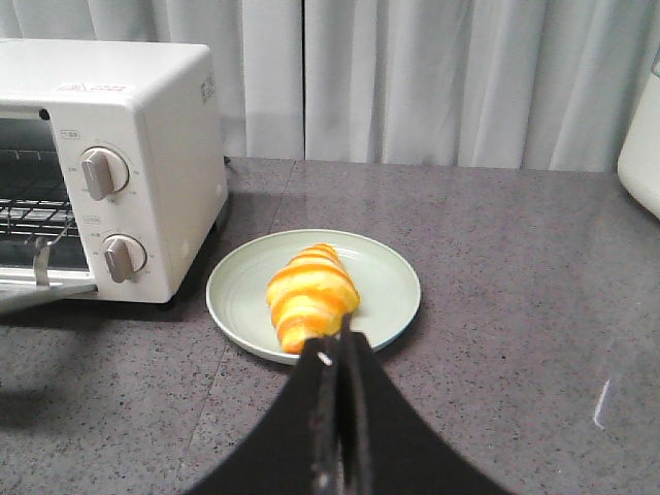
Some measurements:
From where this photo was taken, how far away is the bread seen at (311, 295)? [cm]
42.8 cm

From where this photo was taken, how far away is the spot at pixel (375, 403)? [cm]
8.3 cm

From where this photo was taken, how far away is the spot at pixel (489, 241)? [cm]
59.5 cm

From where this photo was taken, how far away is the spot at pixel (417, 80)? [cm]
73.0 cm

From where this photo was taken, how far away is the plate seen at (387, 285)? [cm]
49.9 cm

